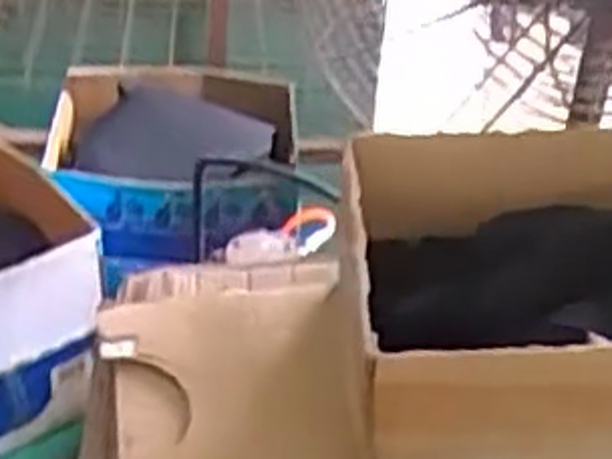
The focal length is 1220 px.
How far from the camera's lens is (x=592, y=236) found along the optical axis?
3.274 feet

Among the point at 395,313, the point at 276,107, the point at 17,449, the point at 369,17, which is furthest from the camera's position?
the point at 276,107

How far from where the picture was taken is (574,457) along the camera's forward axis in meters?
0.801

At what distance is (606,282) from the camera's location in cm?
97.2

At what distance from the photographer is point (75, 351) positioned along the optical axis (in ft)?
6.451

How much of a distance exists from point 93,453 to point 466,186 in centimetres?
36.7

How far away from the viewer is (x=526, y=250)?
0.999 m

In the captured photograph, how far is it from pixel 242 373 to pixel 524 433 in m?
0.270

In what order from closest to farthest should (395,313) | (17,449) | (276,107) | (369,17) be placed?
(395,313), (369,17), (17,449), (276,107)

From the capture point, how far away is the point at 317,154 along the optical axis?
100.83 inches

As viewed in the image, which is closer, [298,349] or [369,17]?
[298,349]

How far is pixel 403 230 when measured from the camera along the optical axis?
3.476 feet

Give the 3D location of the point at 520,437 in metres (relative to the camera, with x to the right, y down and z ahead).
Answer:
(0.139, 0.135, 0.787)

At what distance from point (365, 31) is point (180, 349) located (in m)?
0.399

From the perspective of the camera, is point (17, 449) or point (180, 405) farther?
point (17, 449)

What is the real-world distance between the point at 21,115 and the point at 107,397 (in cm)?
189.2

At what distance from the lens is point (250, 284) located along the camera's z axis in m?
1.071

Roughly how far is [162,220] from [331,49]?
2.992 feet

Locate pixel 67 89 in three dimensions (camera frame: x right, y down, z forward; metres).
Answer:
(-0.450, -0.265, 2.326)

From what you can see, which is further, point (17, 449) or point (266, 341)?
point (17, 449)

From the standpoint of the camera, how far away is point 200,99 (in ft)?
7.589

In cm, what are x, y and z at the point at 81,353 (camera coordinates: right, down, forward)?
(-35.9, 19.8, 197.6)

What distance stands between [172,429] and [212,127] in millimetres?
1434
